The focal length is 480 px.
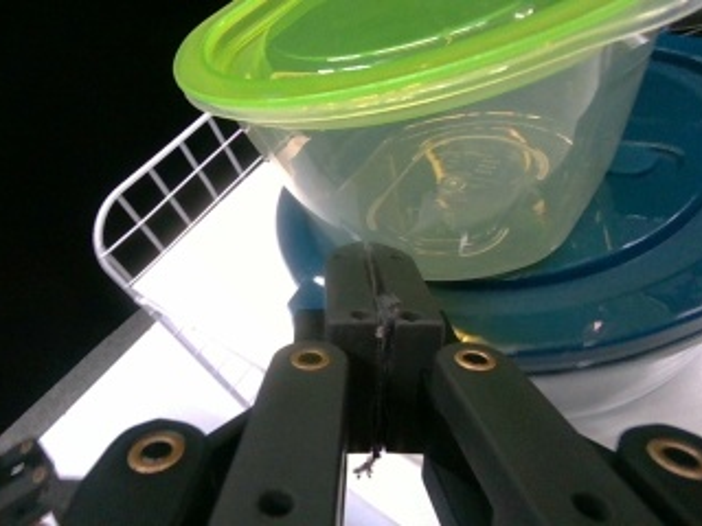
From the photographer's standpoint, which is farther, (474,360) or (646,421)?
(646,421)

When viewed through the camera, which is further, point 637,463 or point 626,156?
point 626,156

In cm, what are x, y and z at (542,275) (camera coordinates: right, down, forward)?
(4.6, 0.3, 11.8)

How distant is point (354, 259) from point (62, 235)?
1184 millimetres

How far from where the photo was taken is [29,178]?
97.5 cm

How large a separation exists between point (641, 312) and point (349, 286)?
0.06m

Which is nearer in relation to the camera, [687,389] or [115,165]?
[687,389]

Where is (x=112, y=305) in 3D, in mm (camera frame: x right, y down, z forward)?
(-634, 114, 1223)

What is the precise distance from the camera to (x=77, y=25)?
949 mm

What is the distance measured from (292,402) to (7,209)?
1.17 m

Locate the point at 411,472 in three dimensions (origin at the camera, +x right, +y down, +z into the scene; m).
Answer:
(0.042, 0.147, 0.338)

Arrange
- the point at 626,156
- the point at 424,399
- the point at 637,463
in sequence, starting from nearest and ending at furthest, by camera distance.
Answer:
the point at 637,463
the point at 424,399
the point at 626,156

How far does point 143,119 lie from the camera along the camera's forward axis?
1.11 m

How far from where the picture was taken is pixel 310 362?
0.07 metres

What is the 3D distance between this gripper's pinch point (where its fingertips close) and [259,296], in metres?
0.13

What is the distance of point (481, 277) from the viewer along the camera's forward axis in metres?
0.12

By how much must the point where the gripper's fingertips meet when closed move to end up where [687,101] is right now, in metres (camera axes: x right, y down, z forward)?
(0.094, -0.052, 0.029)

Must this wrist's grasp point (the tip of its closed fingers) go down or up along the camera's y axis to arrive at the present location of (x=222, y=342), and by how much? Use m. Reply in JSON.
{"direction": "down", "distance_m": 0.031}

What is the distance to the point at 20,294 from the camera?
1059 mm

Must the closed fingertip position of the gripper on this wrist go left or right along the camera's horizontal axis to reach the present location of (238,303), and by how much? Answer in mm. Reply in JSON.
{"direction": "left", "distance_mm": 58}

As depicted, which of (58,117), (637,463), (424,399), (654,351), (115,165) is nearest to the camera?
(637,463)

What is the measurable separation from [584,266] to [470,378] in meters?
0.06

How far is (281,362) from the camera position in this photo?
69 millimetres

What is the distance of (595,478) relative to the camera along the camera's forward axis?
0.05 m

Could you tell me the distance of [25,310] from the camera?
3.543 feet

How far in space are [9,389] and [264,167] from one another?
47.43 inches

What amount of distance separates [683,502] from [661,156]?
0.345ft
